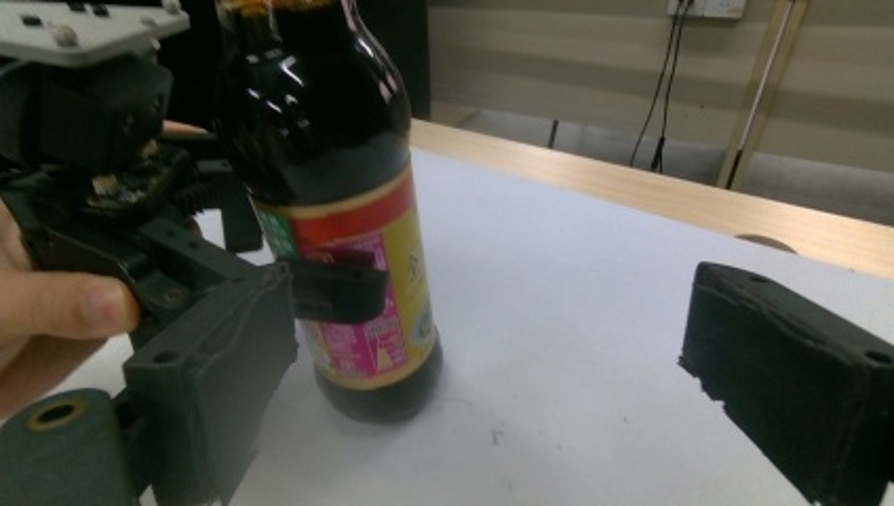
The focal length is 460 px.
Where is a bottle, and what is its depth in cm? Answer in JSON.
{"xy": [311, 98], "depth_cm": 13.2}
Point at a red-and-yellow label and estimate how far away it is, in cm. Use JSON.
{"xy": [370, 353], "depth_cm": 19.0}
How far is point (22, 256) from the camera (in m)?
0.158
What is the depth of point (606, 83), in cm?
137.9
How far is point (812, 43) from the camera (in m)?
1.078
